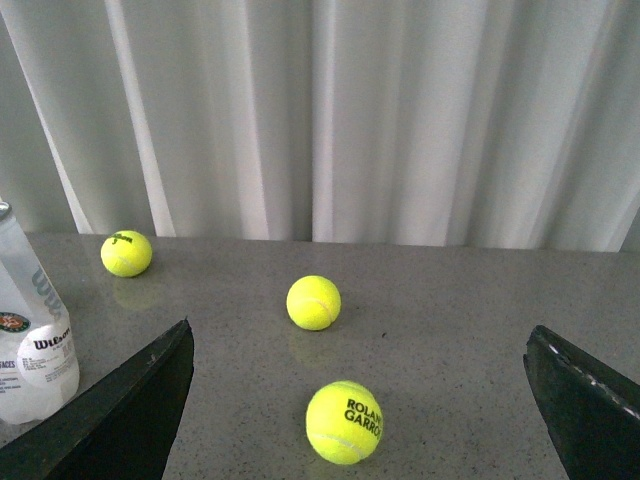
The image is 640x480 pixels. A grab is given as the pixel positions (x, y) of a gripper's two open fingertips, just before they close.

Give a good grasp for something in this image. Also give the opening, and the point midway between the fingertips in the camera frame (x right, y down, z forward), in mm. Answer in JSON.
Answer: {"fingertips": [[97, 264], [152, 242]], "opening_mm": 85, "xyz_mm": [-292, 12, 597]}

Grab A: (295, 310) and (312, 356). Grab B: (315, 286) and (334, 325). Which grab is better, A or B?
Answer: B

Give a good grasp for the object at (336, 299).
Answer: [[284, 295], [344, 311]]

